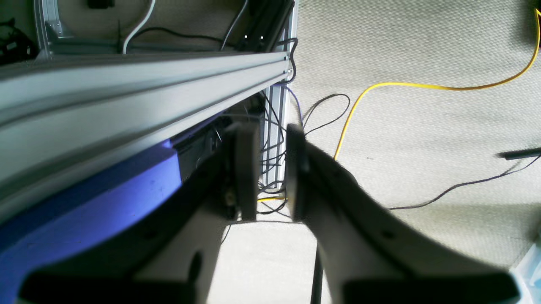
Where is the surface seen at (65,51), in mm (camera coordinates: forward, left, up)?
(712, 642, 315)

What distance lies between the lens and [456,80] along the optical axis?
0.527 m

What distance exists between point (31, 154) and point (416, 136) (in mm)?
697

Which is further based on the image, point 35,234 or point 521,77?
point 521,77

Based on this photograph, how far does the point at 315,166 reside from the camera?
0.289ft

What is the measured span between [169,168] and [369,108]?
557 millimetres

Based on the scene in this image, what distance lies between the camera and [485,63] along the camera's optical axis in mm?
500

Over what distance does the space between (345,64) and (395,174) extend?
338mm

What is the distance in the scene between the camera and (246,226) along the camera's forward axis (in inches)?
35.57

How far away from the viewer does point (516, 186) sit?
1.938 ft

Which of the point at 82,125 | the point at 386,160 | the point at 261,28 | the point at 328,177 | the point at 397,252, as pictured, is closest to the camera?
the point at 397,252

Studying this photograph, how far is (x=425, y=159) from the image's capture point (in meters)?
0.620

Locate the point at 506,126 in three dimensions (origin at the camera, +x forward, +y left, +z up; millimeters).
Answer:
(540, -557, 61)

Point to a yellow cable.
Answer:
(422, 86)

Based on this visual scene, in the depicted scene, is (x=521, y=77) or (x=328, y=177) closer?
(x=328, y=177)

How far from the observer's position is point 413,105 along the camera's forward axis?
0.572 metres

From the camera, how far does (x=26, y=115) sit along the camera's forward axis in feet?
0.328

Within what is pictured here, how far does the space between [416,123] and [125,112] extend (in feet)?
2.101

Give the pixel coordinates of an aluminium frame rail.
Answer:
(127,85)
